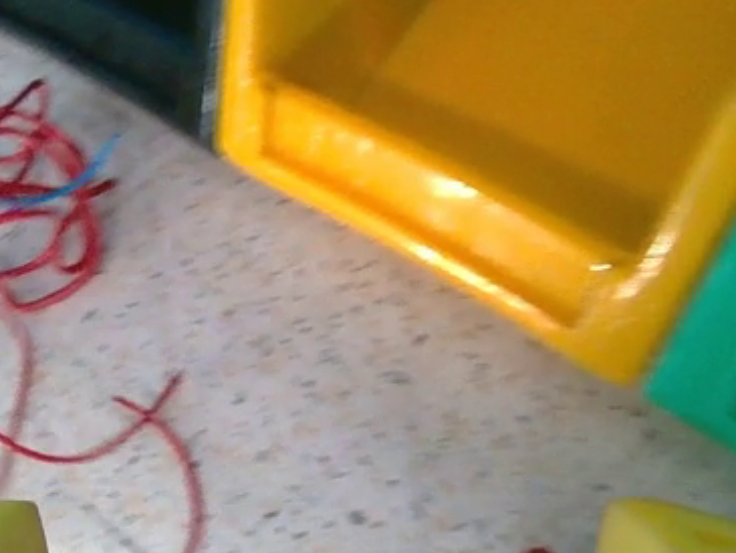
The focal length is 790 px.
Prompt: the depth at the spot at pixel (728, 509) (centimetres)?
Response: 18 cm.

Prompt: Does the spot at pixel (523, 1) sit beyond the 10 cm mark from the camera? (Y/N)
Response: Y

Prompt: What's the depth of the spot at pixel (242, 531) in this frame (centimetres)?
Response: Close to 21 cm.

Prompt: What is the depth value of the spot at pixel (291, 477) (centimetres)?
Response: 21 cm, roughly.

